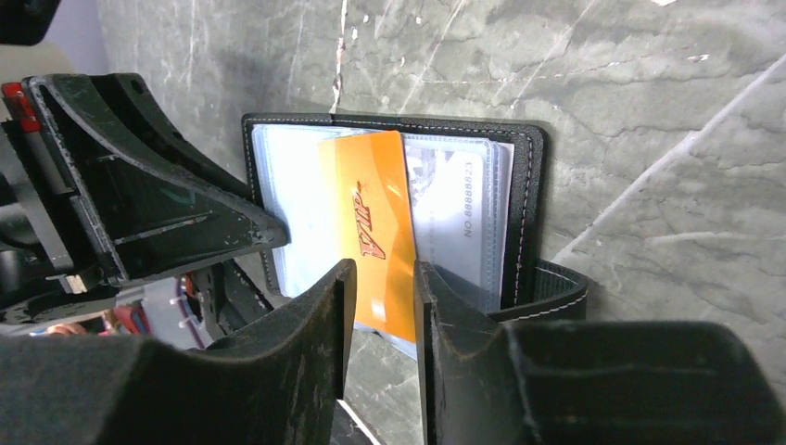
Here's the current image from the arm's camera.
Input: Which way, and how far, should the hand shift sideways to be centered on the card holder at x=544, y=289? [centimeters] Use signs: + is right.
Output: 5.0
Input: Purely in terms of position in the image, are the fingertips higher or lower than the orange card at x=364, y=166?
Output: Lower
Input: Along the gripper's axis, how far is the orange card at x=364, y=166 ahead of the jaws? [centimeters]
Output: 3.9
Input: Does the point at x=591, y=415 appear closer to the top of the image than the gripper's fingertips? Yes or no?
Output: No
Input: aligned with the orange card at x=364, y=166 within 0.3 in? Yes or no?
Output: No
